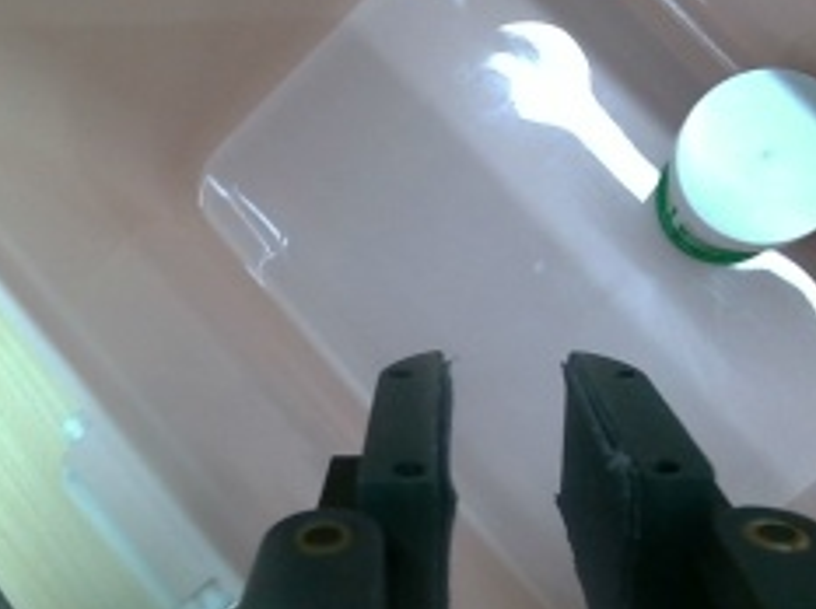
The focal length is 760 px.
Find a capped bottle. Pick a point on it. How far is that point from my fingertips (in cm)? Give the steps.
Where the fingertips would meet: pixel (500, 414), depth ≈ 11.2 cm
Capped bottle: pixel (761, 166), depth ≈ 17.2 cm
Ahead = object depth − fingertip depth = 17.2 − 11.2 = 6.0 cm
Right of the fingertips ≈ 6.4 cm
Down from the fingertips ≈ -5.3 cm
Distance = √(ahead² + right² + down²) = √(6.0² + 6.4² + (-5.3)²) = 10.2 cm
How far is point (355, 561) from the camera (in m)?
0.067
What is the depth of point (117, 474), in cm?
12.3
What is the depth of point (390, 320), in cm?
24.4
